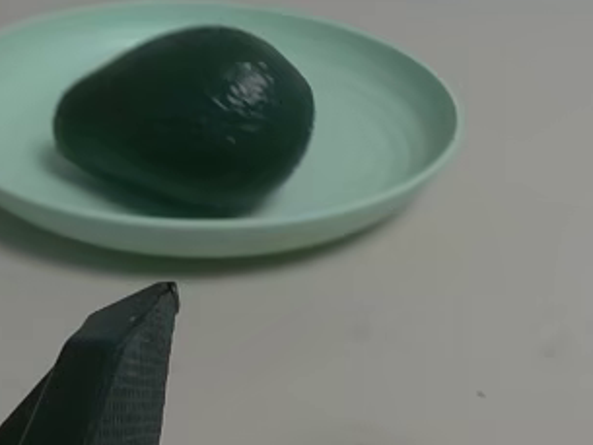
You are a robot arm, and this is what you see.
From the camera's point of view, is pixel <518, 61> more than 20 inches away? No.
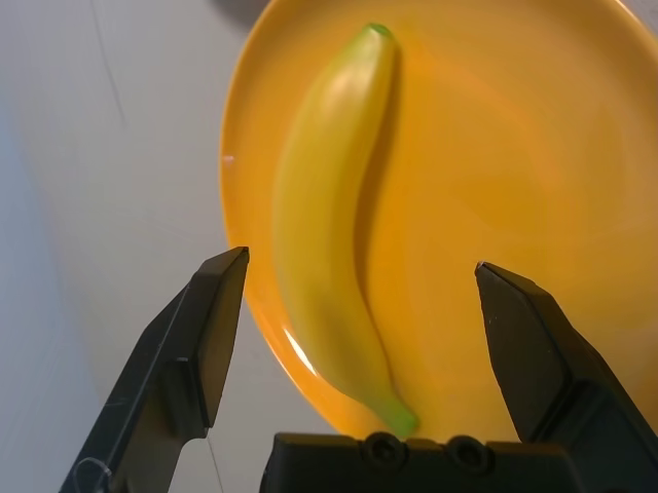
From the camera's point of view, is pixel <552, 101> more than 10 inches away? No.
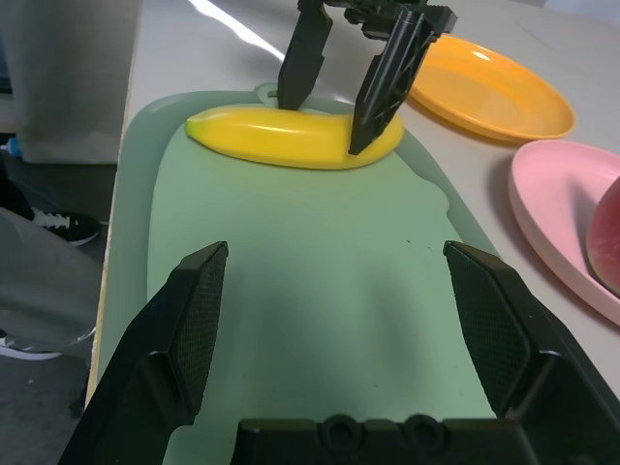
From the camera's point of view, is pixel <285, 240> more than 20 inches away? No.
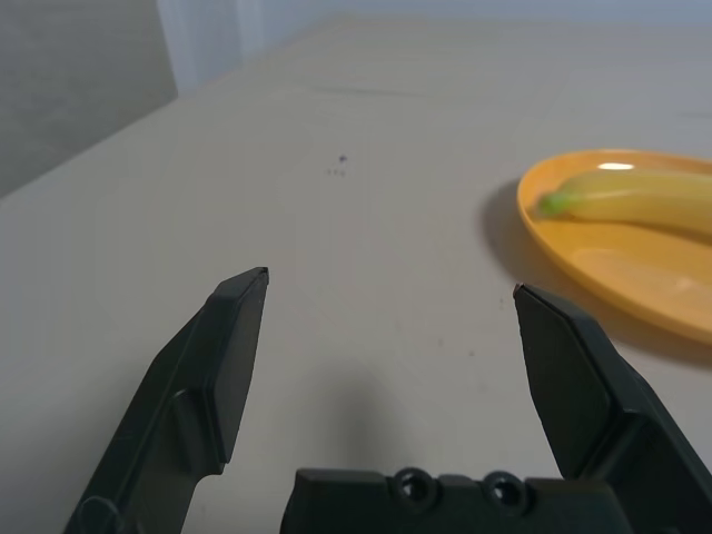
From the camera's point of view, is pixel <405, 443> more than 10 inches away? No.
